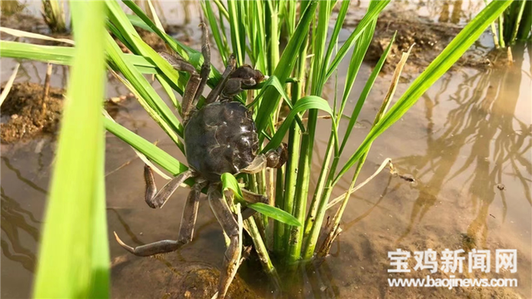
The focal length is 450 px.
<question>At what distance from the camera does the green grass blade at (365, 94) appear? A rough figure will do.</question>
<answer>About 0.34 m.</answer>
<question>Camera-to-surface at (201, 153) range? A rough figure will do.</question>
<answer>About 0.36 m.</answer>
<question>i need the depth for the surface at (471, 223)
A rough figure will do.</question>
<answer>About 0.47 m.</answer>
<question>how far away is the green grass blade at (365, 94) from the surface at (450, 232)
A rough figure will do.</question>
<answer>About 0.21 m.</answer>
<question>what depth is the surface at (450, 232) at
A rough figure will do.</question>
<answer>About 0.46 m.</answer>
